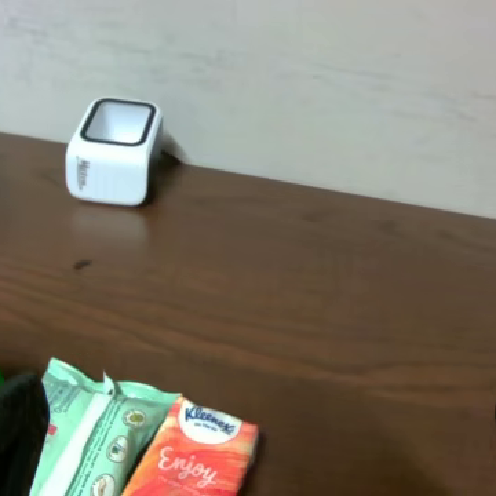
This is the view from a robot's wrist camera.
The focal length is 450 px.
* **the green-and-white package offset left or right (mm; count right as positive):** -83
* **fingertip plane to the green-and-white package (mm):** 104
